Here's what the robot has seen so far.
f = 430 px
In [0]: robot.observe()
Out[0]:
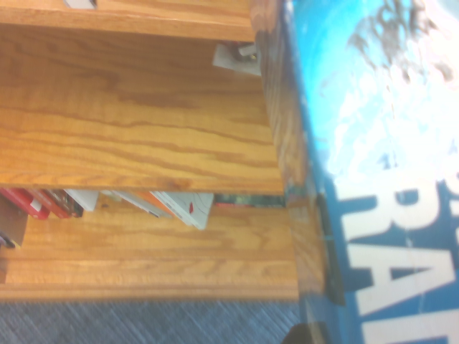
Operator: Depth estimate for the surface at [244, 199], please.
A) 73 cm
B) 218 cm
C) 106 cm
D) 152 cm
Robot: C)
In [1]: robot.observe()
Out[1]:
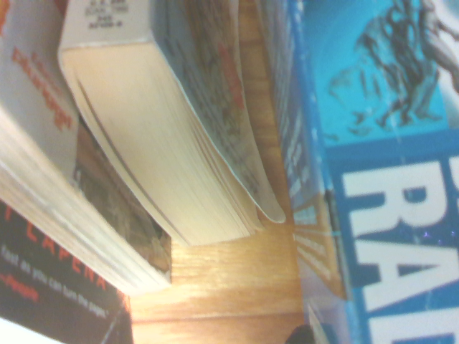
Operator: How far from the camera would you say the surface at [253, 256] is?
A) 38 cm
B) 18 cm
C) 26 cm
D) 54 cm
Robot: B)
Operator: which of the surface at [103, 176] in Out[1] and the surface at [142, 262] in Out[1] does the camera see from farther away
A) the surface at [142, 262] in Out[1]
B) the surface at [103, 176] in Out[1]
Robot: A)
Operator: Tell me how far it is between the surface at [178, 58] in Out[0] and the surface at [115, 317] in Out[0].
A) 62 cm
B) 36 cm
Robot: A)
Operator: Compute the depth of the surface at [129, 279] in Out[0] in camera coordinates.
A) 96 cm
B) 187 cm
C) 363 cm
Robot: A)
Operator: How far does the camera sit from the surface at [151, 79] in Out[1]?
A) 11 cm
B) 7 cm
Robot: A)
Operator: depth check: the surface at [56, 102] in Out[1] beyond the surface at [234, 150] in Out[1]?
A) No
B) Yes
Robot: A)
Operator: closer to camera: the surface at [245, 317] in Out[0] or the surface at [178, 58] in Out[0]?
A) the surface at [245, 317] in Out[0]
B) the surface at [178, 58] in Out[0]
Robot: B)
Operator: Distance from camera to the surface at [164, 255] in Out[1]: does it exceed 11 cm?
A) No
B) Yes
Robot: B)
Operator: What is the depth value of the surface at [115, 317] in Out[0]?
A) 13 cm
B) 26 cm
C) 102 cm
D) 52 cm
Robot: C)
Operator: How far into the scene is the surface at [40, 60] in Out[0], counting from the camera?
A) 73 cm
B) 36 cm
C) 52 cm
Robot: A)
